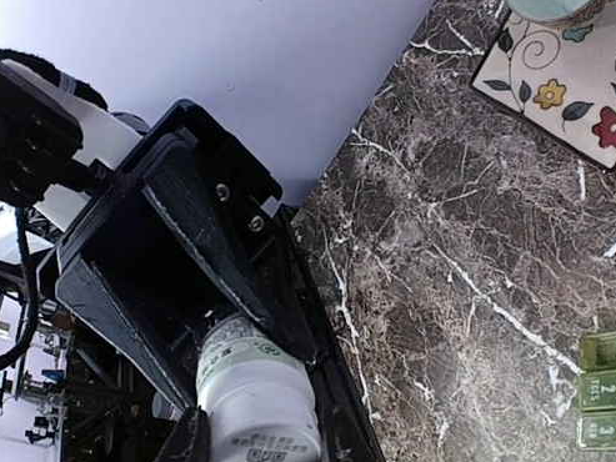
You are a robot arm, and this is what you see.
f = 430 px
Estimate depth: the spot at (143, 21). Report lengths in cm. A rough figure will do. Close to 50 cm.
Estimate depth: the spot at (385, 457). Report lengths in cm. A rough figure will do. Close to 41 cm.
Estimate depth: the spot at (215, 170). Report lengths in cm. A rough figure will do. Close to 16 cm.
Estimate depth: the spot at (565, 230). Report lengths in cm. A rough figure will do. Close to 33 cm.
